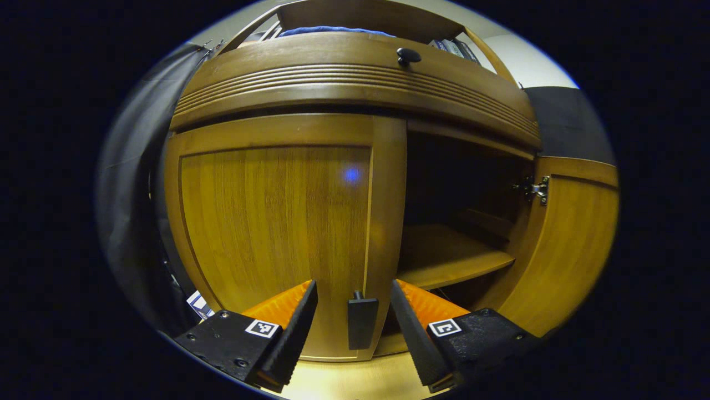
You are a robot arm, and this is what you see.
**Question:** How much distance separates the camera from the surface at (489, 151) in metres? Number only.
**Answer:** 0.193

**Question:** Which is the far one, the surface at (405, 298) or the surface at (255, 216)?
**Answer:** surface at (255, 216)

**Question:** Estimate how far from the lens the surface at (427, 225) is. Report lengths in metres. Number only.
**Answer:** 0.444

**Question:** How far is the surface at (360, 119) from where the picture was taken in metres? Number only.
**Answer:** 0.131

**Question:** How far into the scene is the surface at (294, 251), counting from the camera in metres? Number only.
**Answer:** 0.154

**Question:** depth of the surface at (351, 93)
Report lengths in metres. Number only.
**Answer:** 0.124

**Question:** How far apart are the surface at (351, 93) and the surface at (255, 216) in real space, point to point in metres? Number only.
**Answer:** 0.149

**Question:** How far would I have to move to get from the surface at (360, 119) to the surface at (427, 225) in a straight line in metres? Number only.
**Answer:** 0.393

